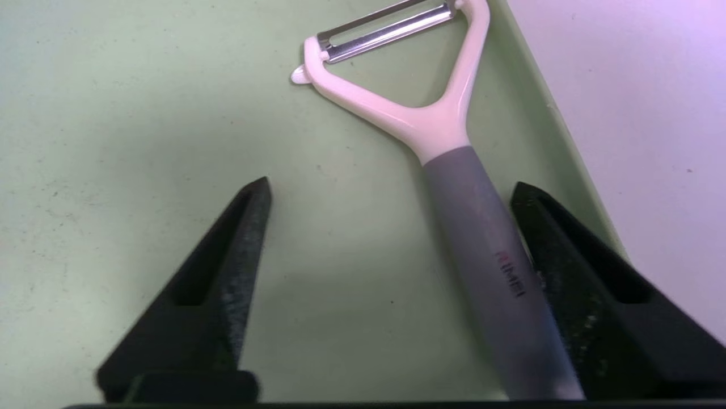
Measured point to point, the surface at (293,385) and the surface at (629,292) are 96 mm apart.
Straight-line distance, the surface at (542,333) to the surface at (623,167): 73 mm.
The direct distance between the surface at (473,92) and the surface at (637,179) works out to 66 mm.
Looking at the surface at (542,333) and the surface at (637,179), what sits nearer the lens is the surface at (542,333).
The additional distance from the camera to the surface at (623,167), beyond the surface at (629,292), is 48 mm.
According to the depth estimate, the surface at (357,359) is 117 mm from the camera.
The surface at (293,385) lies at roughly 116 mm from the camera.
